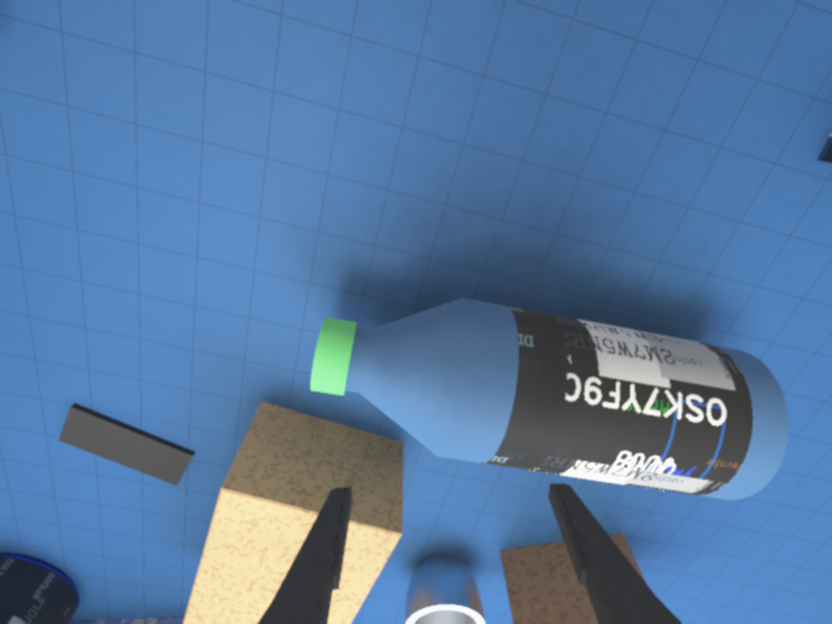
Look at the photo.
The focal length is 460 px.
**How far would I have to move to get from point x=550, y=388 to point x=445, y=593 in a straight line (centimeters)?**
Around 17 cm

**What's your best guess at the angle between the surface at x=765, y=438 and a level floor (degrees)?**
Around 27°

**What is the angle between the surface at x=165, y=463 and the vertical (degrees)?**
Around 90°

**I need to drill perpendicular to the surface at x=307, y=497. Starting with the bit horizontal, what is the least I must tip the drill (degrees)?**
Around 0°

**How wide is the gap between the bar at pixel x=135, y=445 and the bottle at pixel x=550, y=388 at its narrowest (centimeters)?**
Around 11 cm

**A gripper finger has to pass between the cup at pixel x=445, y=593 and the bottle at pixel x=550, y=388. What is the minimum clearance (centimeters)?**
Around 12 cm

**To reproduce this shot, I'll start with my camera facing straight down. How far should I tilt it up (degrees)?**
Around 27°

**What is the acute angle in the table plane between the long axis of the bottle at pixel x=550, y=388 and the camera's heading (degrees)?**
Around 77°

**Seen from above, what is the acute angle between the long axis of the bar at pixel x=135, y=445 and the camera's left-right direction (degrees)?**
Around 32°

